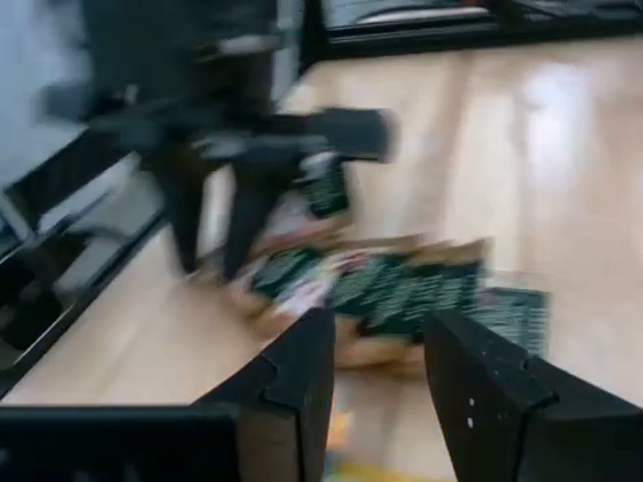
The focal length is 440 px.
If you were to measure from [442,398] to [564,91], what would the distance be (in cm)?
34.2

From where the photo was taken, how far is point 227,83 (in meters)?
0.18

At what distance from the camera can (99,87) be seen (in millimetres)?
191

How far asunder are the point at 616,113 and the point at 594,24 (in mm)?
165

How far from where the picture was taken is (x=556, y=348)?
0.559ft

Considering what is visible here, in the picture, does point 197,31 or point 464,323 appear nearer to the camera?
point 464,323

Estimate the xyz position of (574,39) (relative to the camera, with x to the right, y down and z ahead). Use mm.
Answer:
(250, -200, 421)

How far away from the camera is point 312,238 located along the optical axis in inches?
9.20

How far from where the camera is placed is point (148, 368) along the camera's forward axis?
20.7 centimetres

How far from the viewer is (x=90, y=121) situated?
0.20m

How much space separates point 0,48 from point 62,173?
51.0cm

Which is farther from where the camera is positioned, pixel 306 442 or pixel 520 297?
pixel 520 297

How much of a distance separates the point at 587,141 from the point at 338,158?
0.598 ft

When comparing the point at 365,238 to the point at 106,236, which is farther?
the point at 106,236

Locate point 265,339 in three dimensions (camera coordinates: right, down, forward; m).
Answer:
(-0.026, 0.046, 0.206)

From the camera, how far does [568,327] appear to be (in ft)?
0.58

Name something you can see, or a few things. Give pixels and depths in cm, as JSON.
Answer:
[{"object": "beige-green tea packets", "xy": [389, 288], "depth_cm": 19.1}]

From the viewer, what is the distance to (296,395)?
0.06 metres
